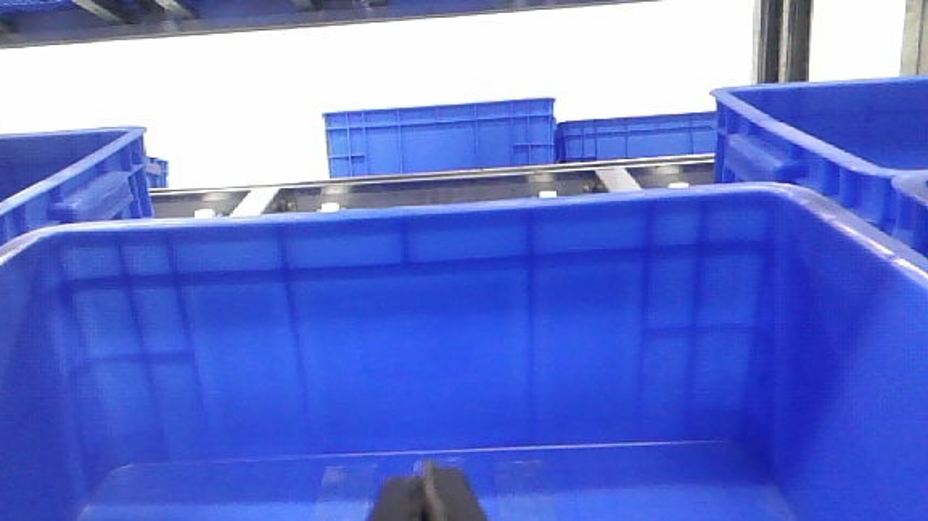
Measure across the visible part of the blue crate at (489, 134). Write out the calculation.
Real span ≈ 38.6 cm
Opposite edges: (326, 145), (554, 130)
Span in pixels = sqrt((554 - 326)^2 + (145 - 130)^2) = 228 px
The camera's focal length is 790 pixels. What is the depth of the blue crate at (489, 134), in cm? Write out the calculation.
Depth = focal length * real span / span in pixels = 790 * 38.6 / 228 = 133.7 cm
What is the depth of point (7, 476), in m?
0.388
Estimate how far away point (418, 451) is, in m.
0.478
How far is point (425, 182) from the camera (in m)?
1.037
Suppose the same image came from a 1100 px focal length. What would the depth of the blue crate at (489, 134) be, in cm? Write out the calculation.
Depth = focal length * real span / span in pixels = 1100 * 38.6 / 228 = 186.2 cm
